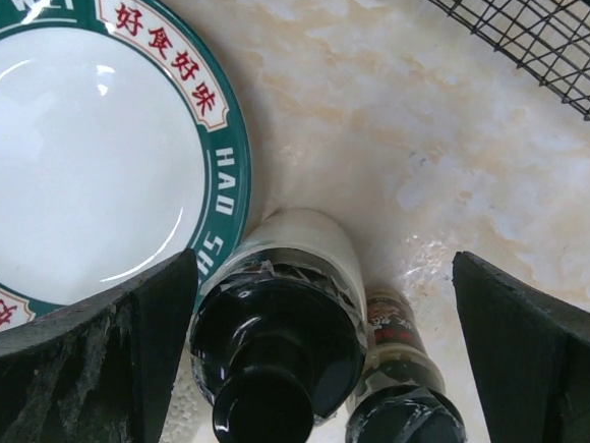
Which way, leftward or rightward in the camera's view, must the black-lidded jar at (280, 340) be slid to knock into the small dark bottle at (400, 406)?
=> Rightward.
If you cut the photo in half but wanted to keep the small dark bottle at (400, 406), which half would you throw away, right or left?
=> Left.
